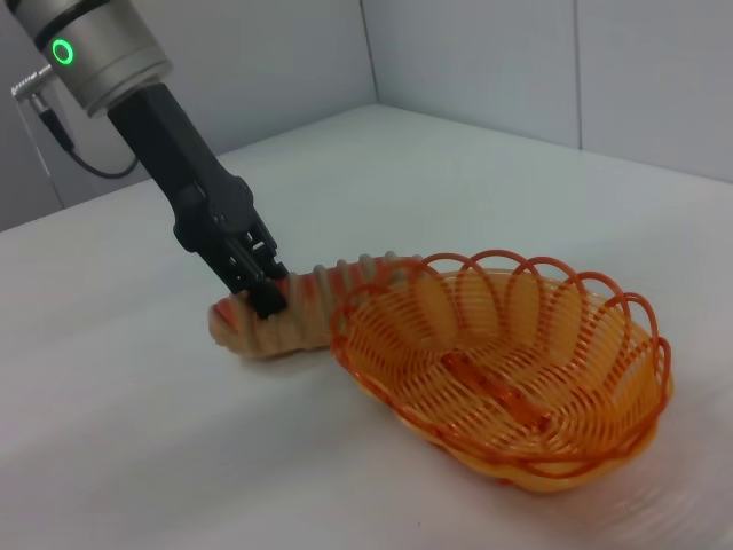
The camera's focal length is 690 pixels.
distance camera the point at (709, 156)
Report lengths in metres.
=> It's about 0.566 metres away.
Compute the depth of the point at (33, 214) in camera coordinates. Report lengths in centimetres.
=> 107.6 centimetres or so.
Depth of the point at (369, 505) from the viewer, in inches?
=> It's about 13.1 inches away.
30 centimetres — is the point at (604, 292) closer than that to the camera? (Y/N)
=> N.
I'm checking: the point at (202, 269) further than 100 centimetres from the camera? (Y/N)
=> N.
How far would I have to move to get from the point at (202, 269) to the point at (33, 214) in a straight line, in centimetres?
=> About 59.3 centimetres apart.
